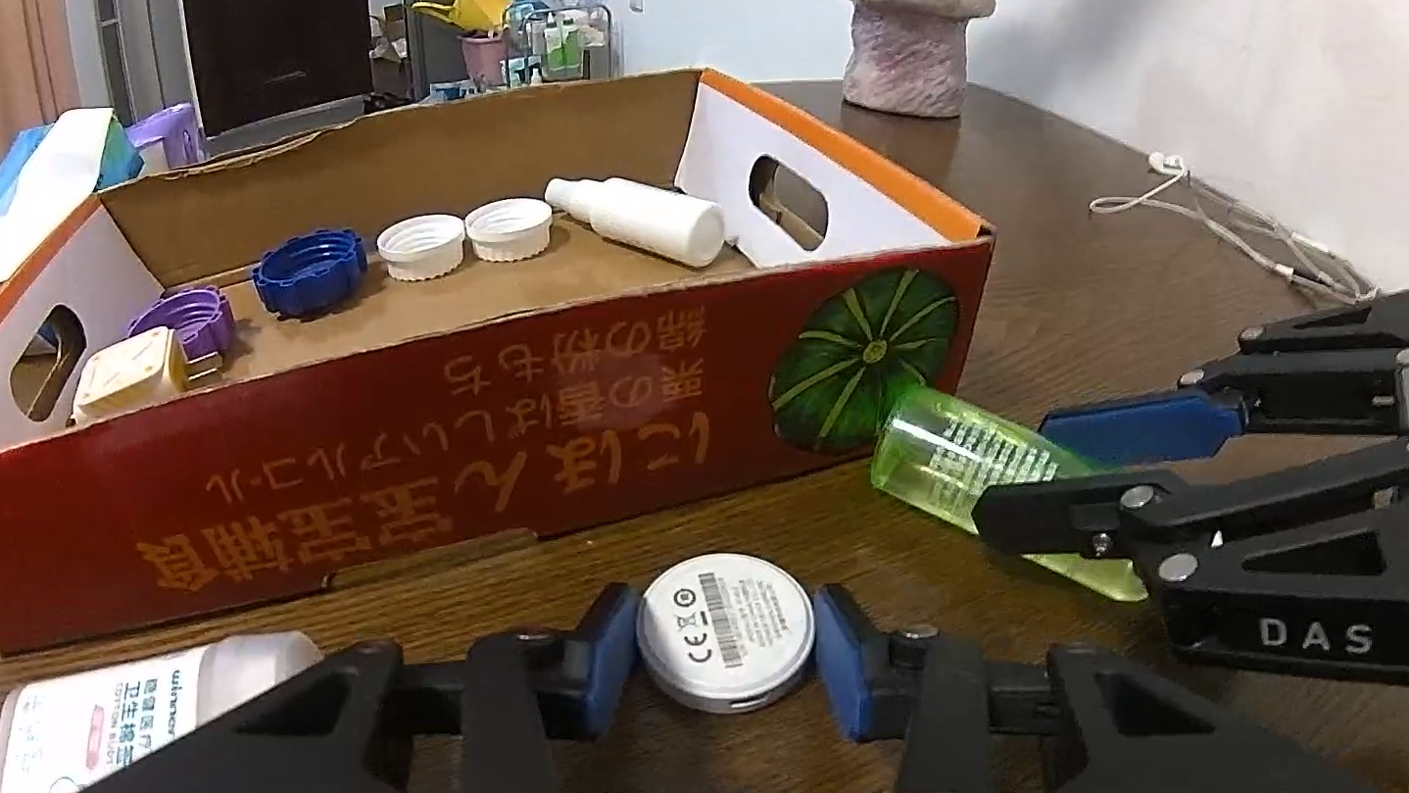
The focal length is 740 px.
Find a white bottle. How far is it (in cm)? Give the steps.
Position in the image: (635, 220)
Opposite edges: (625, 245), (645, 184)
Size in the image = sqrt((645 - 625)**2 + (245 - 184)**2) = 64 px
Physical size ~ 2.8 cm
Distance from the camera = focal length * physical size / size in the image = 740 * 2.8 / 64 = 32.4 cm
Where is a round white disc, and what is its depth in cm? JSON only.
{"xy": [725, 636], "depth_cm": 15.0}
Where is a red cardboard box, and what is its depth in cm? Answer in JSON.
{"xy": [537, 455], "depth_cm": 16.9}
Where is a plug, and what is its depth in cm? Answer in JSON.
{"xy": [135, 381], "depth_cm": 18.5}
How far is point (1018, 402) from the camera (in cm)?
24.9
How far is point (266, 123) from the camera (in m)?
3.58
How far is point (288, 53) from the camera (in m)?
3.45
